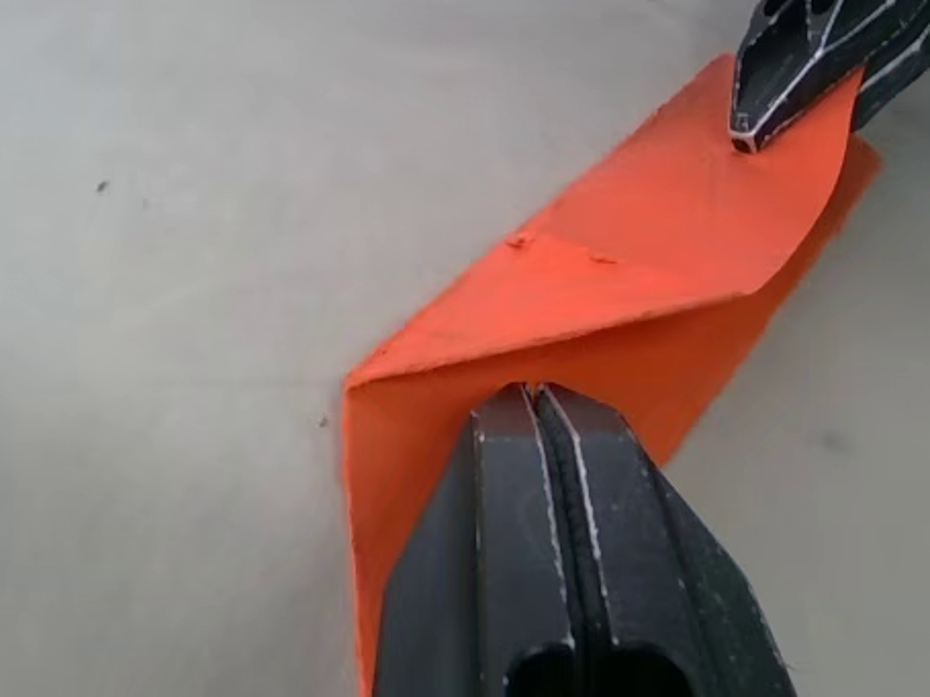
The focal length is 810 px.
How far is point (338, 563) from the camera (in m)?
0.10
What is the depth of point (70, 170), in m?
0.13
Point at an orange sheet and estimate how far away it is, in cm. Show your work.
Pixel: (636, 291)
Edge pixels: (490, 250), (665, 456)
Span in the image = √((665 − 490)² + (456 − 250)²) = 270 px
True span ≈ 3.8 cm
Distance = focal length × true span ÷ span in the image = 810 × 3.8 ÷ 270 = 11.4 cm
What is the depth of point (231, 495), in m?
0.10
